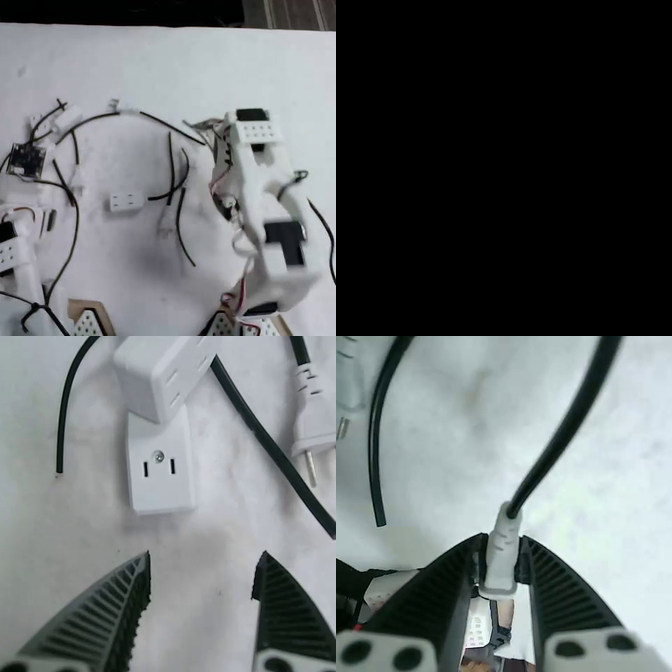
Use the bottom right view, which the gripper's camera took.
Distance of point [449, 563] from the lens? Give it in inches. 4.5 in
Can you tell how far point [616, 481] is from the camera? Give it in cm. 14.4 cm
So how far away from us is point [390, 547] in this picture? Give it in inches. 8.8 in
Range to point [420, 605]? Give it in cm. 9.4 cm
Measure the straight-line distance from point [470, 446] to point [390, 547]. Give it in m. 0.115 m
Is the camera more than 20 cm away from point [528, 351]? No
